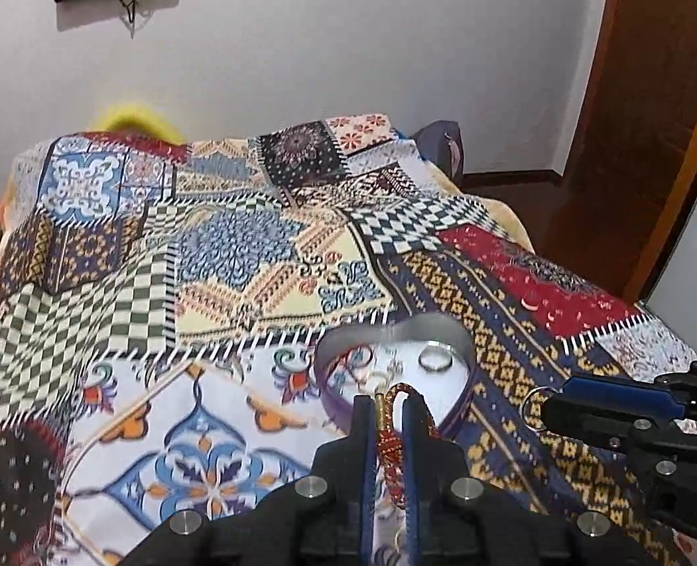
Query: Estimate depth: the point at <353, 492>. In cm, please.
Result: 7.8 cm, roughly.
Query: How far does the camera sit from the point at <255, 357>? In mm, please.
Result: About 275 mm from the camera.
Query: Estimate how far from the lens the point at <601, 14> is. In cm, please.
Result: About 142.5 cm.
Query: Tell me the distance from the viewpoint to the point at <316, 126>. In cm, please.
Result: About 77.2 cm.
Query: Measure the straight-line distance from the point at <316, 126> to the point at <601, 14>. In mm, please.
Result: Just about 1802 mm.
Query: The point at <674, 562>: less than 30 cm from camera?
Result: yes
